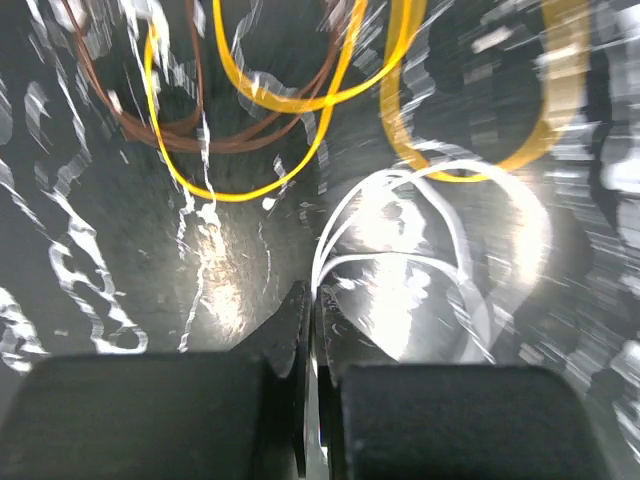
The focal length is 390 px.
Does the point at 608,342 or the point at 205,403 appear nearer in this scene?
the point at 205,403

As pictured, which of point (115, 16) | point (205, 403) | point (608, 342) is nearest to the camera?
point (205, 403)

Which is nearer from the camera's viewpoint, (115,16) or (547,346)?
(115,16)

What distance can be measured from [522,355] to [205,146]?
7.79 inches

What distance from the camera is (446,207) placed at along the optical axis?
0.20m

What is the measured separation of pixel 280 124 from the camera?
19.2 centimetres

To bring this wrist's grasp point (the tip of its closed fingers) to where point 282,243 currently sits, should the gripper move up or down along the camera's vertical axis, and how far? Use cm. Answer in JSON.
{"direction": "up", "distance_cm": 1.9}

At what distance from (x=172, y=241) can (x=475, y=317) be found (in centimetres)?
16.2

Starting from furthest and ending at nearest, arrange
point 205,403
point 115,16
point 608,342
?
1. point 608,342
2. point 115,16
3. point 205,403

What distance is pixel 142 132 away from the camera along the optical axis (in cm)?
19.2

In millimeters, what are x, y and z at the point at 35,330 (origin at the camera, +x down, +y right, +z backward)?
(46, -151, -204)

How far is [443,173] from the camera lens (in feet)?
0.64

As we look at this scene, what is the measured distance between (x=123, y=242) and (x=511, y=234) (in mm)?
199

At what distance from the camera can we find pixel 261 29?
0.611 ft

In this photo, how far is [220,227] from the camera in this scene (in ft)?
0.65

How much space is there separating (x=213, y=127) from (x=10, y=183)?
0.11m

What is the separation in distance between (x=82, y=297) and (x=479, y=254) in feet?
0.68

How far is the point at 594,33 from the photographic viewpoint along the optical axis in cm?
18.7

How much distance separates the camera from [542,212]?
7.77 inches

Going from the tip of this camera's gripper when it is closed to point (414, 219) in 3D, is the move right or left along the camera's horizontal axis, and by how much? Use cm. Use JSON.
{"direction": "right", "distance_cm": 4.9}

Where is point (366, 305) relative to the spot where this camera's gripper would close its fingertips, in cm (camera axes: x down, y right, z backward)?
(1.3, 2.5, -5.4)

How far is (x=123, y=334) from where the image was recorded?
0.20 meters

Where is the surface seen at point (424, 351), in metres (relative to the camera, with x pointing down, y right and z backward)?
(0.057, 0.055, -0.206)

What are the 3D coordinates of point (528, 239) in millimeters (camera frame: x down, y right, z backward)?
(-2, 106, -199)

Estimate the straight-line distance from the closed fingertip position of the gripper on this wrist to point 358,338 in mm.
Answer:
58

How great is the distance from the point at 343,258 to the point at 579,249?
4.82 inches
